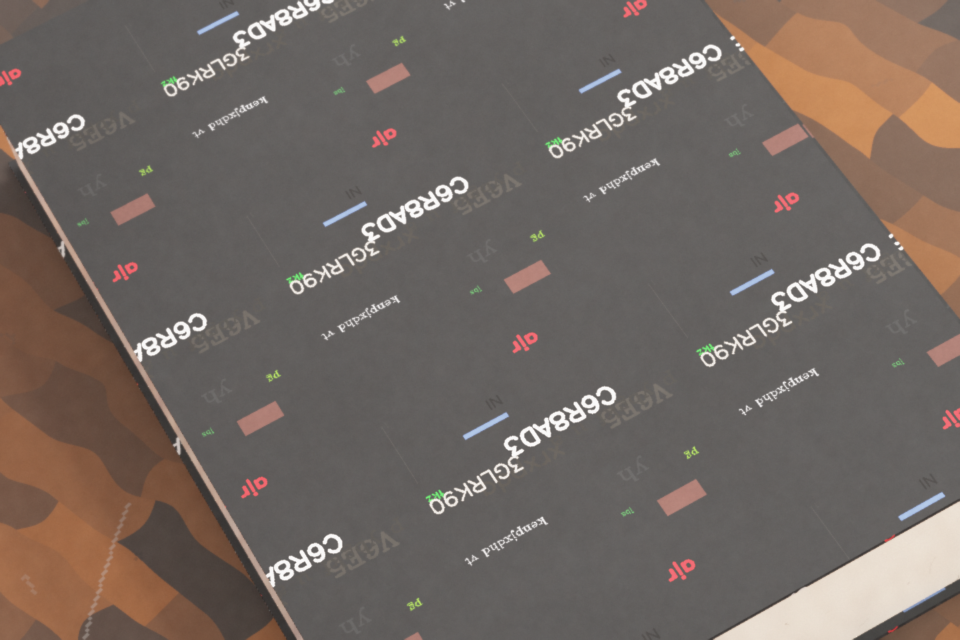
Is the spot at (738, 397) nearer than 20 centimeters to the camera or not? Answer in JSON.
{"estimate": false}

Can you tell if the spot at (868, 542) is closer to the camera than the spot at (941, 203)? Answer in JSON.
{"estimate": true}

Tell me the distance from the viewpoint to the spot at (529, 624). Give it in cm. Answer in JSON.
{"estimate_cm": 49.0}

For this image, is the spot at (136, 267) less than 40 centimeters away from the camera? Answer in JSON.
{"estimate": false}

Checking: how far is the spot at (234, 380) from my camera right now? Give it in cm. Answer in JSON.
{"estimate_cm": 52.3}

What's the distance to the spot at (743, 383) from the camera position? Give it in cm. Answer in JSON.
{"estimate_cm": 51.0}

